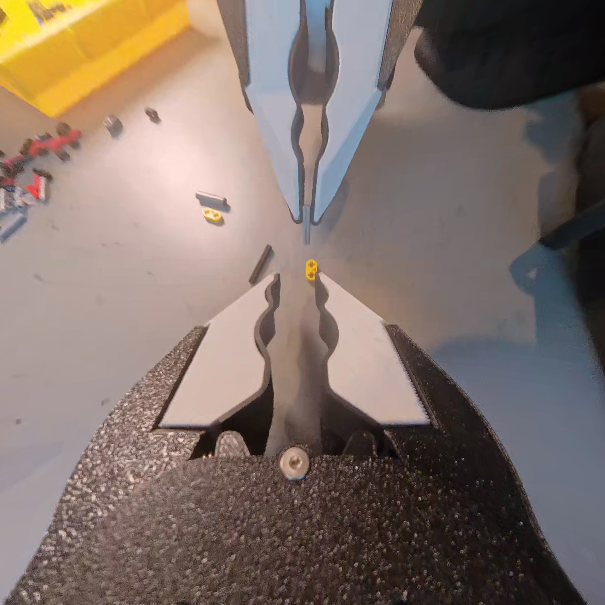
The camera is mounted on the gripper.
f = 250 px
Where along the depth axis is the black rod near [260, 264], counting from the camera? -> about 17.7 centimeters
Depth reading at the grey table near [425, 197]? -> about 19.8 centimeters
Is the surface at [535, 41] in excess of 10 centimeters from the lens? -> yes
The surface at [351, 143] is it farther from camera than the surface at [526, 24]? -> no
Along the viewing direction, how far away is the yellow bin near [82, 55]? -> about 21.9 centimeters
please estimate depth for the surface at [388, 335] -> about 9.2 centimeters
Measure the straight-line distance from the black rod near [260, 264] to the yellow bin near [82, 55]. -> about 25.0 centimeters
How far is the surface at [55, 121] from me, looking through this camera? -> about 24.1 centimeters
